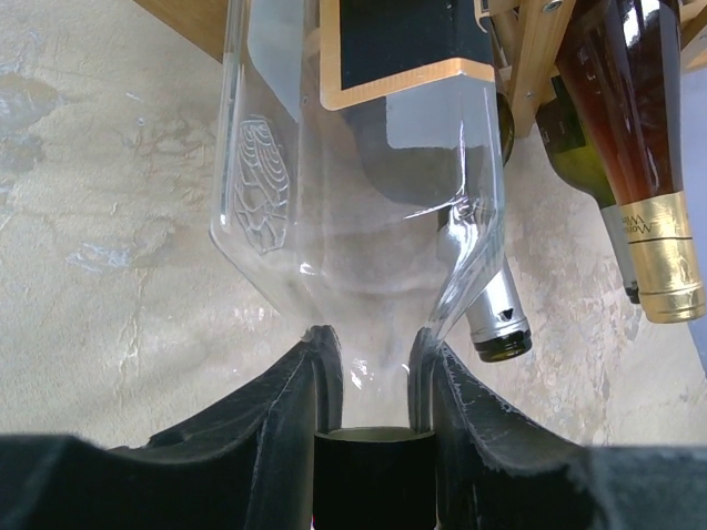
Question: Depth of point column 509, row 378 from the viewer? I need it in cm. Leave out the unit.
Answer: 34

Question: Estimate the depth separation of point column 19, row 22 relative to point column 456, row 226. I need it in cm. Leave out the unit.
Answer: 13

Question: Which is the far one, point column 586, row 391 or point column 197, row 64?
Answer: point column 586, row 391

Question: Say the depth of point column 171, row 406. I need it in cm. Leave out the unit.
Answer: 23

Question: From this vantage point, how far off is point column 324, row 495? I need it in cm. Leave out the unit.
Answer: 10

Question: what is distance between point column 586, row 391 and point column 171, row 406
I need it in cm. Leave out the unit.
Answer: 31

